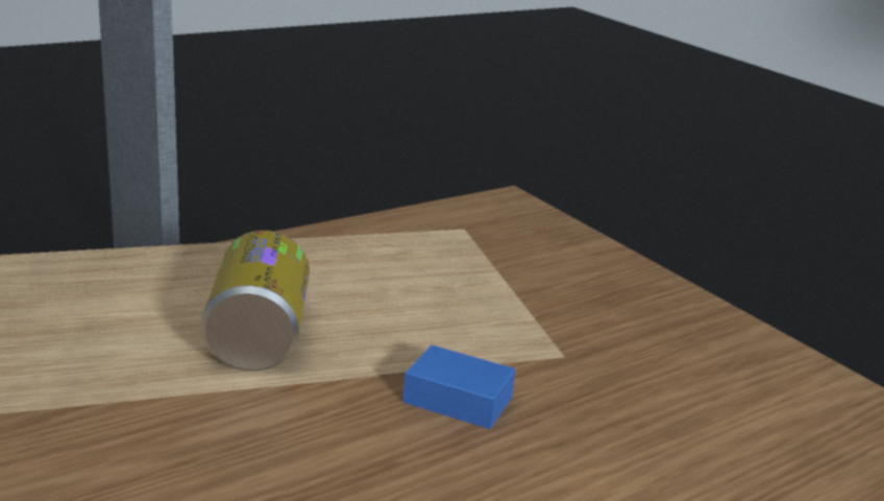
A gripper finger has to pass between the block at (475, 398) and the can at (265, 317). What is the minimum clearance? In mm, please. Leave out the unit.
89

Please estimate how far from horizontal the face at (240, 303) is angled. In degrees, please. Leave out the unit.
90

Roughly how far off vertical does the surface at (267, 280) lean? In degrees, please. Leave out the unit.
72

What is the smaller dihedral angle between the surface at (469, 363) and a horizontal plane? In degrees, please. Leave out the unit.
0

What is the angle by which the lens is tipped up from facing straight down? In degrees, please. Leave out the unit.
65

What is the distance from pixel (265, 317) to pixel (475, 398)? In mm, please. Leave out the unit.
169

